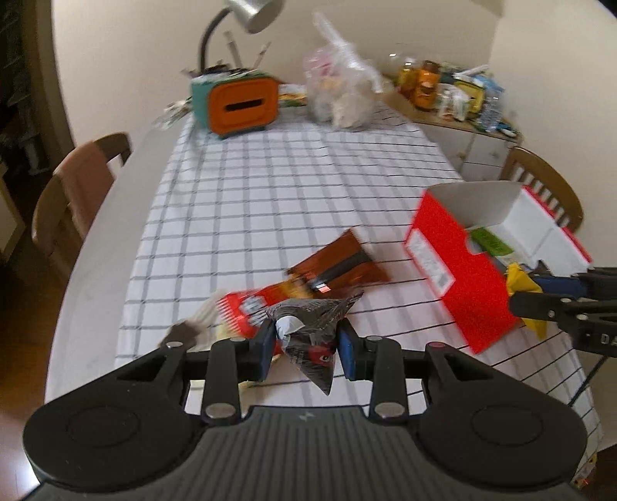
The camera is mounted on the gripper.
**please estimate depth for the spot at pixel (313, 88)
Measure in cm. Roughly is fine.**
Roughly 65 cm from the viewpoint.

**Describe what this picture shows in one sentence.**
A black robot gripper holds a shiny grey packet above a table with a checked cloth, where other packets lie near a red box with a white interior and a second gripper holds something yellow.

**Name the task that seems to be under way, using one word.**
Packing

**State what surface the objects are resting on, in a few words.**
A table with a white checked cloth

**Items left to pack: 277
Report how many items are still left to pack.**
277 items

